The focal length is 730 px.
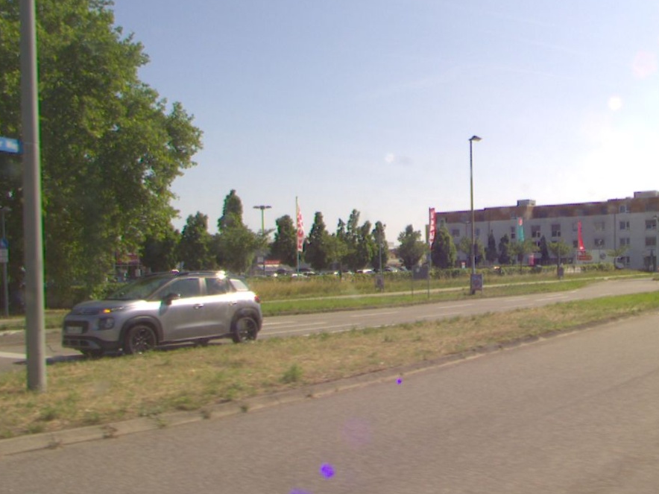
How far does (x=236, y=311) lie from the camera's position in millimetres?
16682

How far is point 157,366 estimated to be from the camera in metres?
11.9

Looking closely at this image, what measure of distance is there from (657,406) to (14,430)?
21.5ft

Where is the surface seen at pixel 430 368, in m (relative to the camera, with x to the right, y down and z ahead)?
(1.63, 1.86, 11.54)

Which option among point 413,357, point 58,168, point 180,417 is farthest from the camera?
point 58,168

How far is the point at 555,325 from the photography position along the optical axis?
17.8 metres

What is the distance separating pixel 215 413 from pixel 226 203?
71.3 metres

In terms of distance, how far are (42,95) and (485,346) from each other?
26.6 ft

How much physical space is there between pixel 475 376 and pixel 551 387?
1539 millimetres

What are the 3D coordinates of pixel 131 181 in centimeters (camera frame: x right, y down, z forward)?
(-931, -303, 3814)

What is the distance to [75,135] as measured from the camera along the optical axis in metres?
35.6

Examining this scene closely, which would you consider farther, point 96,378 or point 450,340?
point 450,340

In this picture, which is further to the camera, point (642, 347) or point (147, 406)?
point (642, 347)

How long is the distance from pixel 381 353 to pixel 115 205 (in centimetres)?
2611

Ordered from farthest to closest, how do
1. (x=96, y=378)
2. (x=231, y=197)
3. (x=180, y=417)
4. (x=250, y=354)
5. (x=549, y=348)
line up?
(x=231, y=197)
(x=549, y=348)
(x=250, y=354)
(x=96, y=378)
(x=180, y=417)

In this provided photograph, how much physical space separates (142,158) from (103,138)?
1.99m

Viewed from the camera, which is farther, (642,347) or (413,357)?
(642,347)

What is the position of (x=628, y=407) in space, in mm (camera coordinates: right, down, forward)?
(3359, 1748, 7759)

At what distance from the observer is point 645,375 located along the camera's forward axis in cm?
1019

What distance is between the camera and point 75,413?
806cm

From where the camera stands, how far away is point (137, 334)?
49.1ft

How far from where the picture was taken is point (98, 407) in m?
8.47

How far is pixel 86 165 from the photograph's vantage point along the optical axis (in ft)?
119
